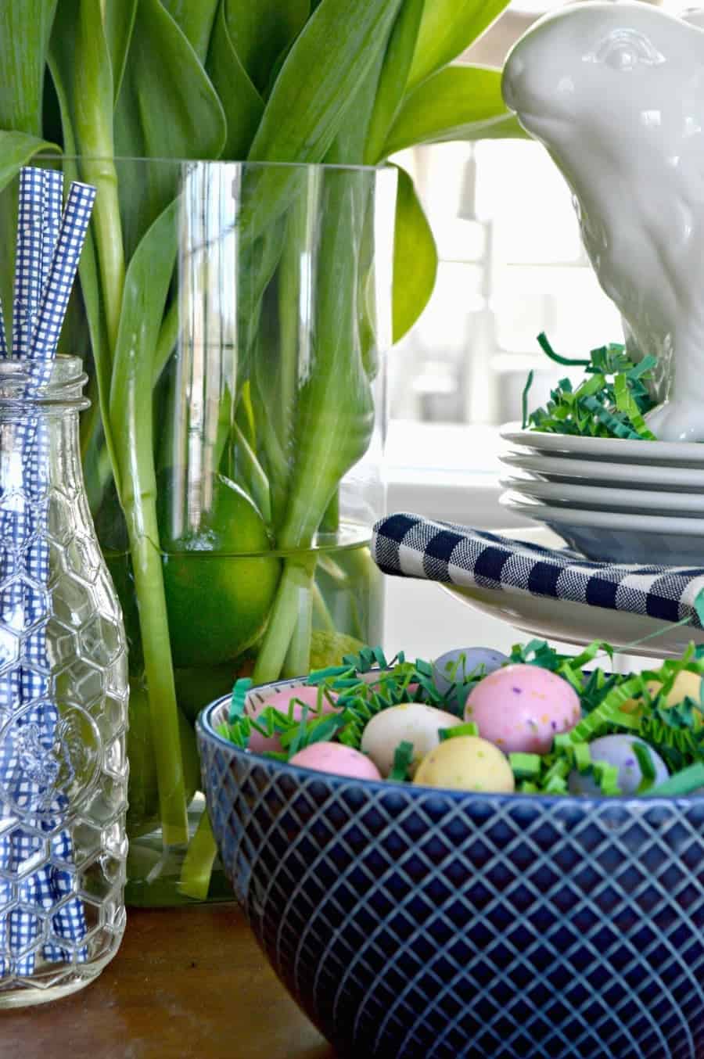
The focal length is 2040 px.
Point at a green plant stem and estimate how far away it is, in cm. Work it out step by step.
Pixel: (158, 663)
Edges: (126, 475), (177, 844)
Apparent span = sqrt((177 - 126)^2 + (844 - 475)^2) = 373 px
True span: about 10.6 cm
Depth = focal length * true span / apparent span = 2040 * 10.6 / 373 = 58.0 cm
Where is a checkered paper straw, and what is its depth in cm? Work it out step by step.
Pixel: (34, 250)
Edges: (19, 356), (44, 170)
Apparent span = sqrt((44 - 19)^2 + (356 - 170)^2) = 188 px
True span: about 4.8 cm
Depth = focal length * true span / apparent span = 2040 * 4.8 / 188 = 52.1 cm
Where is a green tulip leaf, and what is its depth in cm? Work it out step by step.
Pixel: (142, 347)
Edges: (127, 487), (174, 201)
Apparent span = sqrt((174 - 127)^2 + (487 - 201)^2) = 290 px
True span: about 8.2 cm
Depth = focal length * true span / apparent span = 2040 * 8.2 / 290 = 57.7 cm
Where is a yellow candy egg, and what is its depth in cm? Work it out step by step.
Pixel: (466, 766)
Edges: (420, 763), (511, 770)
Apparent span = sqrt((511 - 420)^2 + (770 - 763)^2) = 91 px
True span: about 1.9 cm
Depth = focal length * true span / apparent span = 2040 * 1.9 / 91 = 42.6 cm
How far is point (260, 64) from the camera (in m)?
0.608
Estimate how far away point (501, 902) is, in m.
0.418
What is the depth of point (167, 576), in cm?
58.8
